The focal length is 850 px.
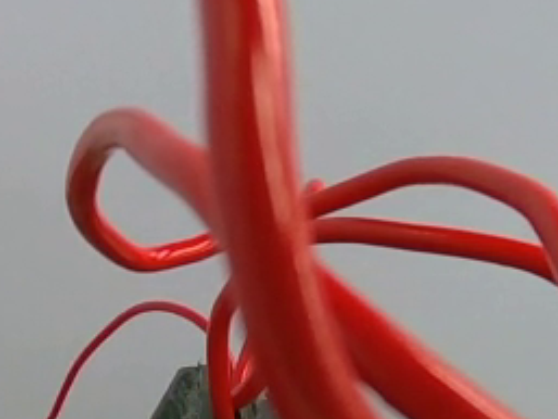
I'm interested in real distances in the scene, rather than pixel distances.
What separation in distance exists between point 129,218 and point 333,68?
195 millimetres

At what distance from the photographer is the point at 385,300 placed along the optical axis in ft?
2.047

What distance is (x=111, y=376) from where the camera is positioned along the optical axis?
27.26 inches

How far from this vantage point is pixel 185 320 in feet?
2.178

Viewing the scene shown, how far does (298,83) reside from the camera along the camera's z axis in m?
0.590

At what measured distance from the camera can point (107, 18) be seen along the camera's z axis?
2.000 ft

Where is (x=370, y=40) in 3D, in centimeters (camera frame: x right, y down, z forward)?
(5.8, -11.0, 57.1)

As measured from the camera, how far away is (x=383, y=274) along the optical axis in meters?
0.618

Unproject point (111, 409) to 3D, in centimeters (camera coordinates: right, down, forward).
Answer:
(-14.2, 16.9, 70.1)

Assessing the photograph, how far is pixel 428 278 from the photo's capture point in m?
0.612

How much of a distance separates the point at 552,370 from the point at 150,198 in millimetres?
319

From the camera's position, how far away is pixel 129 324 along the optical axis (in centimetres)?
67.6

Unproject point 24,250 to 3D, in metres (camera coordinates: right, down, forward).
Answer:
(-0.207, 0.034, 0.677)

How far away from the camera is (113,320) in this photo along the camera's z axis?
0.675 meters

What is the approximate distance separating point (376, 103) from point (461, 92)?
0.055 meters
